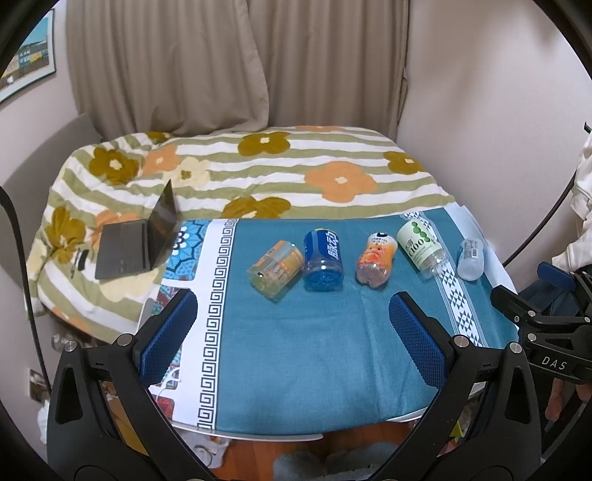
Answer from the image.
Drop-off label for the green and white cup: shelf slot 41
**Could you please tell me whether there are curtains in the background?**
Yes, there are.

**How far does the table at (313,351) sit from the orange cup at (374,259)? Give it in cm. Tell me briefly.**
It comes to 16.5 centimeters.

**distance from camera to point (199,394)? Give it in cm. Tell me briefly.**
The camera is 23.1 centimeters from point (199,394).

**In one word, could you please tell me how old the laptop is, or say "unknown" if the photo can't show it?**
Unknown

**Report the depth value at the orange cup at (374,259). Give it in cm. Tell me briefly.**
33.6 centimeters or so.

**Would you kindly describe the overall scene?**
A table with a blue and white patterned covering holds a row of bottles and cup-like containers, with black gripper arms in the foreground. Behind it is a bed with a striped, floral quilt and a laptop resting on it. Beige curtains hang at the back of the room.

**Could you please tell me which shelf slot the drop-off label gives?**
Shelf slot 41

